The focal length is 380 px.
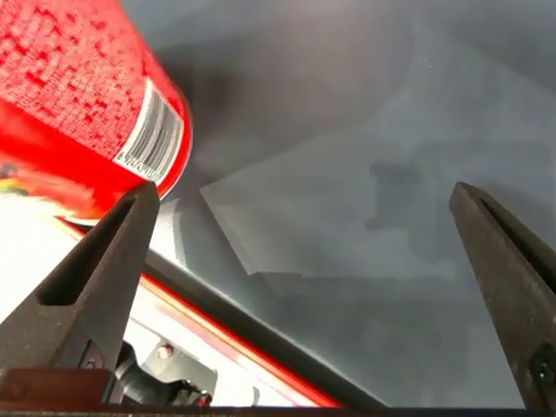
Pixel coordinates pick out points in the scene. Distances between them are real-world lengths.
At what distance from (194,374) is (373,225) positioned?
0.303 ft

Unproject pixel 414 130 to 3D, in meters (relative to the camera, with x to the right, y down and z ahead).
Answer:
(0.053, -0.030, 0.149)

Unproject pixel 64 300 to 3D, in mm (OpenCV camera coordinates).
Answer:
(-46, 20, 82)

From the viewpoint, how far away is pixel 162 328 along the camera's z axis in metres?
0.15

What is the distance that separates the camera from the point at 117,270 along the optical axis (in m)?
0.09

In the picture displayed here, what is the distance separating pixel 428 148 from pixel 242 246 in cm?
8.0

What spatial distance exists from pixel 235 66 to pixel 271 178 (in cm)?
4.9

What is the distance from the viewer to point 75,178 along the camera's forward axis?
107 mm

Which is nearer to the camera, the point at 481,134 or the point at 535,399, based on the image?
the point at 535,399

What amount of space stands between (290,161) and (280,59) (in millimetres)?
43

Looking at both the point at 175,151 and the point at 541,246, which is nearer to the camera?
the point at 541,246

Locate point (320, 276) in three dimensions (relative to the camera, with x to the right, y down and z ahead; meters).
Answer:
(0.015, 0.025, 0.139)

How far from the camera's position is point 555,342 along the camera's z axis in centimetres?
7.6

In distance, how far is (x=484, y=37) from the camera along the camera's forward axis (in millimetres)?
155

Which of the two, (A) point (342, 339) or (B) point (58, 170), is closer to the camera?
(B) point (58, 170)

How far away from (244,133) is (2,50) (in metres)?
0.09

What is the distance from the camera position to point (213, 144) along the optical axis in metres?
0.15

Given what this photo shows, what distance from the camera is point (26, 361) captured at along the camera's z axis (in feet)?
0.21

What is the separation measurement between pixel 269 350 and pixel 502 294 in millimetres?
77

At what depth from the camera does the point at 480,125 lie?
149mm

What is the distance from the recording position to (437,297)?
138 mm
